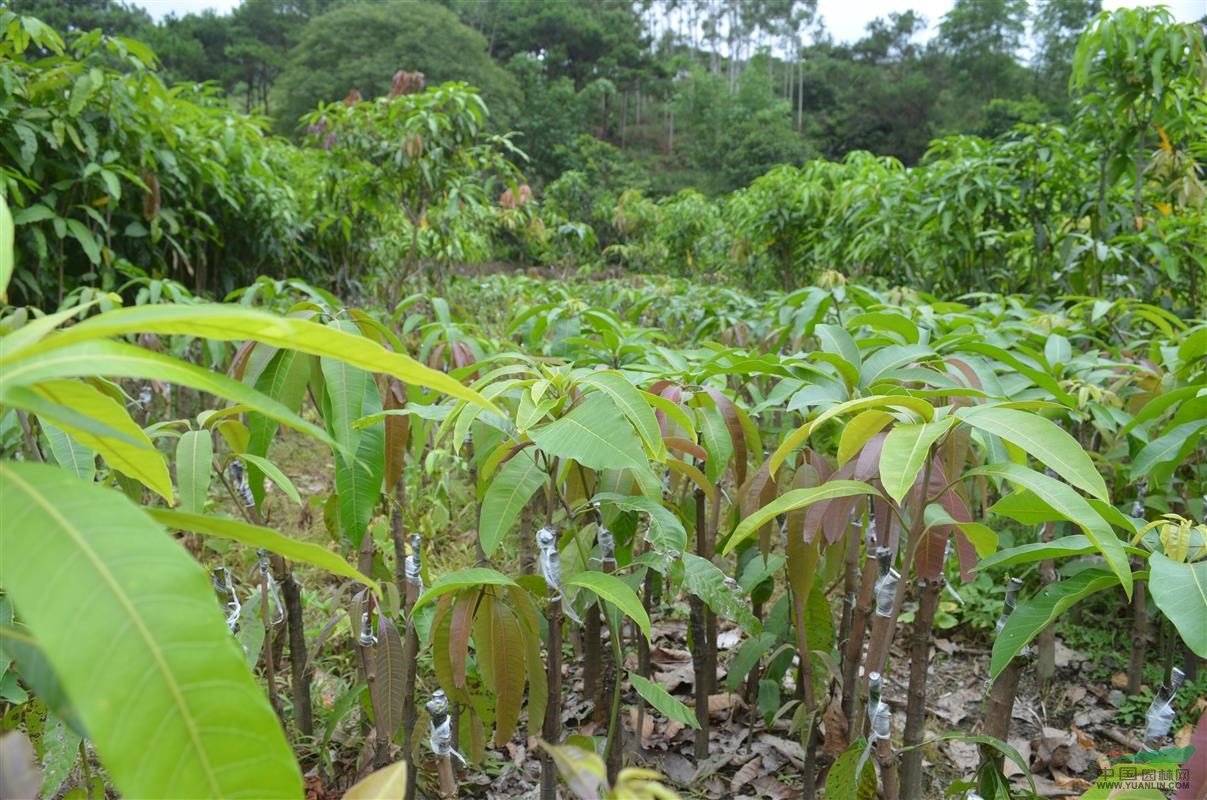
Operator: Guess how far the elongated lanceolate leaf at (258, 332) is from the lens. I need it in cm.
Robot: 36.1 cm from the camera.
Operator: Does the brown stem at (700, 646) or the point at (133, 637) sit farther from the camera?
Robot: The brown stem at (700, 646) is deeper.
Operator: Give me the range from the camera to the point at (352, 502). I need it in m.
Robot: About 0.641 m.
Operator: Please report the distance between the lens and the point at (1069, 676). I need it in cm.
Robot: Depth: 114.5 cm.
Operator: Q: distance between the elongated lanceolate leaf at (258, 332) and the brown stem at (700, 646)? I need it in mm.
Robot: Just about 603 mm.
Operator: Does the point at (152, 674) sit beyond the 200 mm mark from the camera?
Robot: Yep
